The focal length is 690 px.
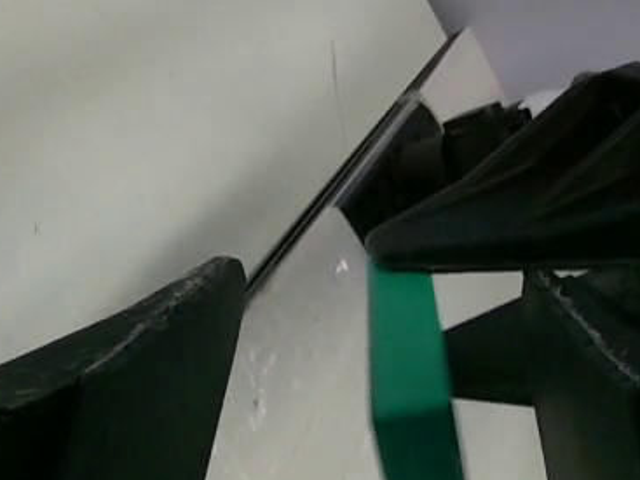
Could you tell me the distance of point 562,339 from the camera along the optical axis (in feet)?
0.35

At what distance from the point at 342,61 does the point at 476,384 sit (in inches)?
19.78

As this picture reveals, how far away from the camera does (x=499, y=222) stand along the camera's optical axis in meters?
0.15

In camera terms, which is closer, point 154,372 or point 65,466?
point 65,466

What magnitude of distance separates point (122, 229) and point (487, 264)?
31.3cm

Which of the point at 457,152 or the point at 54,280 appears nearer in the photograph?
the point at 54,280

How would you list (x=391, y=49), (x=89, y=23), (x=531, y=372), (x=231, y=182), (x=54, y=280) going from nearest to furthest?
(x=531, y=372) → (x=54, y=280) → (x=89, y=23) → (x=231, y=182) → (x=391, y=49)

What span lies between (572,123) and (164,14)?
376mm

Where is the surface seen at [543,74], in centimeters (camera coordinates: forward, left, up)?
(80.4, -27.3, 20.3)

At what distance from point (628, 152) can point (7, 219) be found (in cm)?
31.9

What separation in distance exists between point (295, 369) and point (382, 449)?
371 mm

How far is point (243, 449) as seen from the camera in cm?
44.0

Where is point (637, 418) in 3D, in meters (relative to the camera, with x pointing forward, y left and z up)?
(0.072, -0.035, -0.020)

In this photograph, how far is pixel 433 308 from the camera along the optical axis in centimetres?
14.2

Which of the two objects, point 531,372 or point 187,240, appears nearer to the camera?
point 531,372

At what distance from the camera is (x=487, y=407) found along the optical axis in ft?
2.21

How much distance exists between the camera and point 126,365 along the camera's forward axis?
0.10 meters

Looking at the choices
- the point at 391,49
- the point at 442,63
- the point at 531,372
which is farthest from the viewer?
the point at 442,63

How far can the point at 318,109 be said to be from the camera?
582 millimetres

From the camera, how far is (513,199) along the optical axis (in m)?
0.16

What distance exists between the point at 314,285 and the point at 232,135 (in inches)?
4.93

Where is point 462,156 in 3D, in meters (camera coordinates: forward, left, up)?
(0.550, -0.117, 0.069)

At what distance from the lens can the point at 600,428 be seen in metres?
0.09
